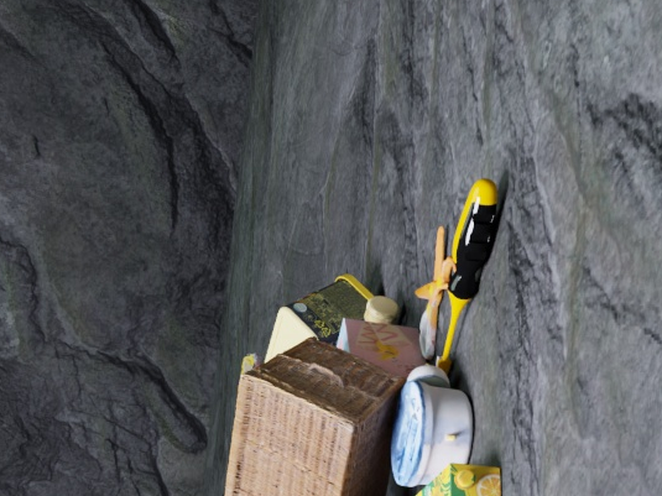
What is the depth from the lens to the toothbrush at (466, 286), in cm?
95.4
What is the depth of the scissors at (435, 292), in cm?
105.5
